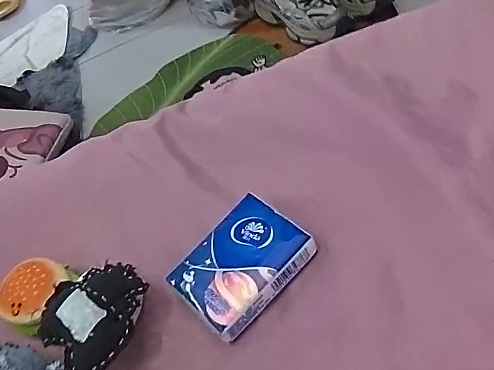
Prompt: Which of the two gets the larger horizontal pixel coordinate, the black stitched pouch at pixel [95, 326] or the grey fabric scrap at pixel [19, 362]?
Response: The black stitched pouch

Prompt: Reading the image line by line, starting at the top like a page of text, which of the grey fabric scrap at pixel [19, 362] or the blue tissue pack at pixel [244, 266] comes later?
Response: The grey fabric scrap

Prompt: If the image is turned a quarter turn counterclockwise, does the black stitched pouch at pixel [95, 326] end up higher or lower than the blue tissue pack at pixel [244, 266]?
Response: Lower

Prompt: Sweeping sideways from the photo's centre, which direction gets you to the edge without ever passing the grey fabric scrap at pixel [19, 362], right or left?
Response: Right

